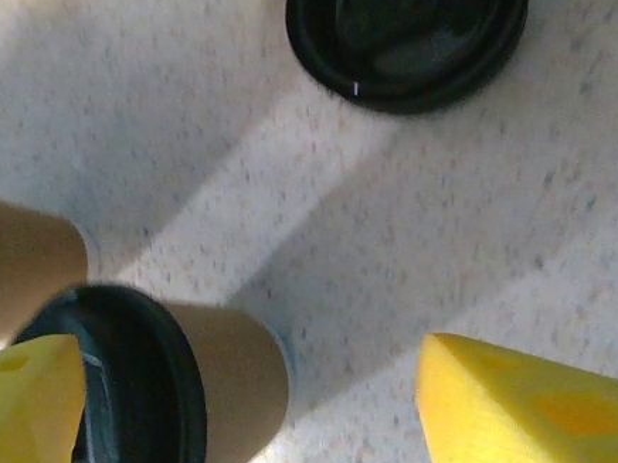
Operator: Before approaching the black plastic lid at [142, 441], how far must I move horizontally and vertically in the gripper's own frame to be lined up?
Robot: left by 1.1 in; down by 2.7 in
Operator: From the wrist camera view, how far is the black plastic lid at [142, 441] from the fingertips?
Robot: 3.2 in
